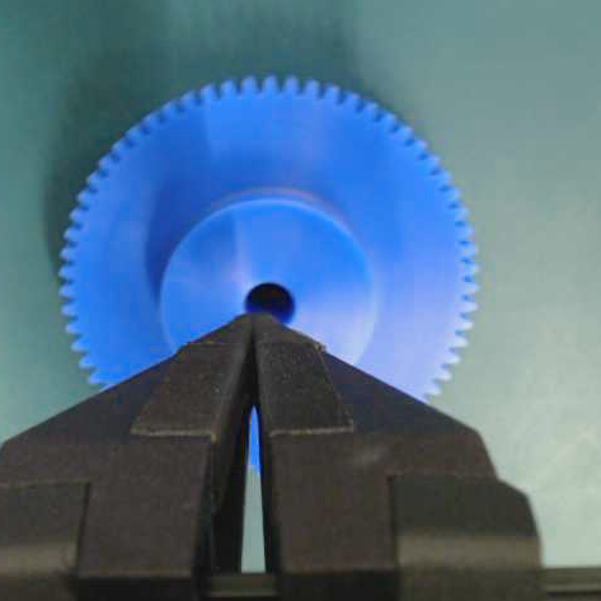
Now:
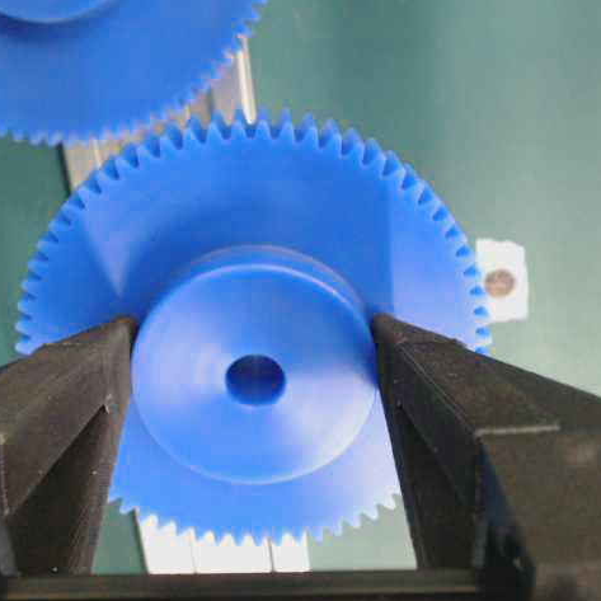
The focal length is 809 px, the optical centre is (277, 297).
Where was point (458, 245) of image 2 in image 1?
moved
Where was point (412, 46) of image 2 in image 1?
out of view
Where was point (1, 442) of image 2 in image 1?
on the gripper
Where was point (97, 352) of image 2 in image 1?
moved
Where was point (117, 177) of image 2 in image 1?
moved
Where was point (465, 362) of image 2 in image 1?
on the gripper
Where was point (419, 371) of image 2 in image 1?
on the gripper
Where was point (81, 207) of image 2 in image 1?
moved
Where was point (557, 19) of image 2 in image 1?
out of view
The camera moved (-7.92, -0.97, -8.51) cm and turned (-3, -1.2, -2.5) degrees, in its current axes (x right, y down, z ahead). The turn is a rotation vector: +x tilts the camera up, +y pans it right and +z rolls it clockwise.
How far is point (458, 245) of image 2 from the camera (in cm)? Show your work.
In image 1: it moved, so can't triangulate
Depth by eye: about 16.3 cm
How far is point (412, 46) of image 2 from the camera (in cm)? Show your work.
In image 1: out of view, so can't triangulate
Depth by eye: about 27.3 cm
